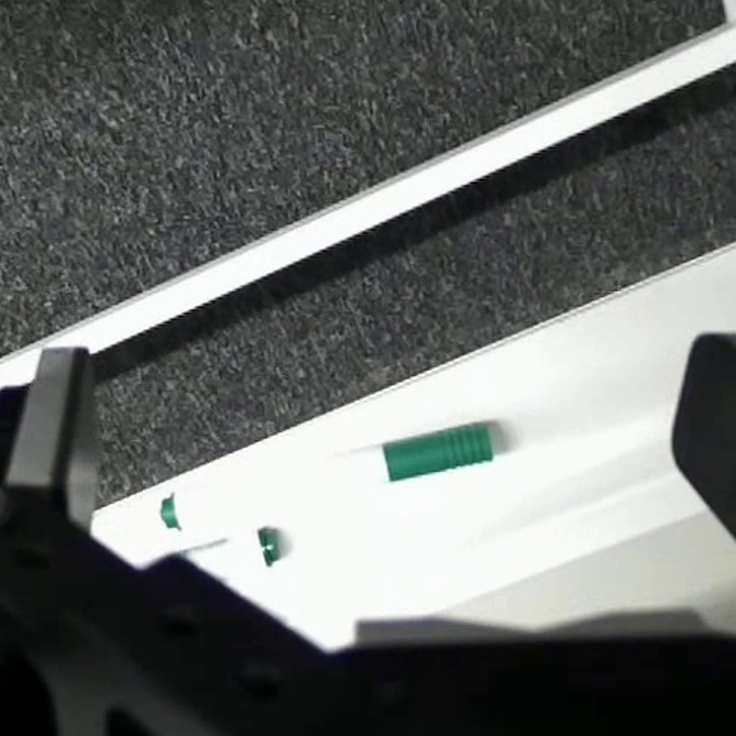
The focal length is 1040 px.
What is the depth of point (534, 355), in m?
0.418
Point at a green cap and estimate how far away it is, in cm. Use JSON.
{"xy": [451, 448], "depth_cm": 43.0}
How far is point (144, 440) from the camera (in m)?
1.252
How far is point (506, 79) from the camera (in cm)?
110.3
